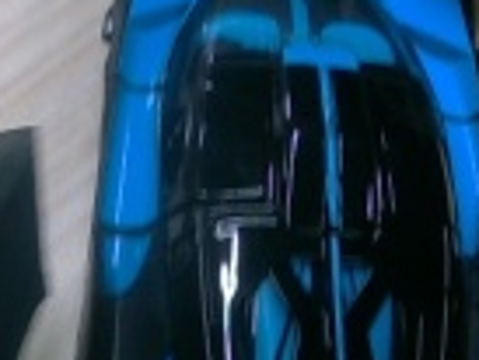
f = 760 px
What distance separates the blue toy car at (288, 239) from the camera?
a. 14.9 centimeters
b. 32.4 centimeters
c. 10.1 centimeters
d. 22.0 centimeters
c
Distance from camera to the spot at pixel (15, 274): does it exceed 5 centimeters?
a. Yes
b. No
a
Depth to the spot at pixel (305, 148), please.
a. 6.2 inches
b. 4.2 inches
b
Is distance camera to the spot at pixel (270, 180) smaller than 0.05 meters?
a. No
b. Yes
a
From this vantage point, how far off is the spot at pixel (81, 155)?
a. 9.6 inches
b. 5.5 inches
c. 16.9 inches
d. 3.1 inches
b
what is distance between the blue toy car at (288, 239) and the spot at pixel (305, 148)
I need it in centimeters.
1.4 centimeters
